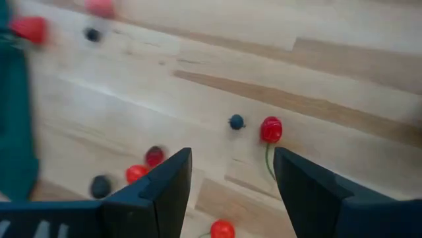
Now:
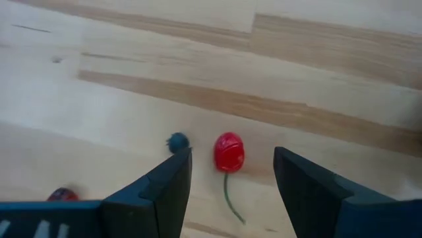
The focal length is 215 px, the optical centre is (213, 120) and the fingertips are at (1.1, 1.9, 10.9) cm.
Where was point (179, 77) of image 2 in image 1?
[242, 78]
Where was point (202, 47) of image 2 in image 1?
[259, 59]
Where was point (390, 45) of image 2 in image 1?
[398, 62]
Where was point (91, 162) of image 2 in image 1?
[175, 131]
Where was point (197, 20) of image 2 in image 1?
[256, 41]
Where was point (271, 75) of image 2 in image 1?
[305, 80]
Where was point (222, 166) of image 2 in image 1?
[265, 137]
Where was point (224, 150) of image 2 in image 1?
[267, 126]
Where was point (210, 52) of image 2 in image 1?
[264, 62]
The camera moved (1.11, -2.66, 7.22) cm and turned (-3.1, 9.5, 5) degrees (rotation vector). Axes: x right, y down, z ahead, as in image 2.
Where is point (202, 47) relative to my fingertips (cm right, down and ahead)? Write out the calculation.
Match in image 1: (259, 59)
Lens distortion: small
Corrected for the turn = (259, 59) rotated by (3.1, -9.5, -5) degrees = (217, 45)
Parallax in x = 217 - 202 = 15 px
Pixels from centre = 217 - 213 = 4 px
Depth = (focal length * move right - pixels from centre * move ahead) / parallax = (215 * 1.11 - 4 * 7.22) / 15 = (238.65 - 28.88) / 15 = 209.77 / 15 = 14.0 cm
Right of the camera = (x - centre x) * depth / focal length = (202 - 213) * 14.0 / 215 = -0.7 cm
Down from the camera = (y - centre y) * depth / focal length = (47 - 120) * 14.0 / 215 = -4.8 cm
From the fingertips = (right, down, depth) - fingertips = (-0.7, -4.8, 14.0) - (1.1, 1.9, 10.9) = (-1.8, -6.7, 3.1) cm
Between the fingers? no
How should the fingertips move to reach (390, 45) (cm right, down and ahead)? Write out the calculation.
Match in image 1: (398, 62)
Lens distortion: small
Corrected for the turn = (398, 62) rotated by (3.1, -9.5, -5) degrees = (340, 44)
Parallax in x = 340 - 390 = -50 px
Pixels from centre = 340 - 213 = 127 px
Depth = (focal length * move right - pixels from centre * move ahead) / parallax = (215 * 1.11 - 127 * 7.22) / (-50) = (238.65 - 916.94) / (-50) = -678.29 / (-50) = 13.6 cm
Right of the camera ≈ 11.4 cm
Down from the camera ≈ -4.7 cm
From the fingertips = (right, down, depth) - fingertips = (11.4, -4.7, 13.6) - (1.1, 1.9, 10.9) = (10.3, -6.6, 2.7) cm
Between the fingers? no
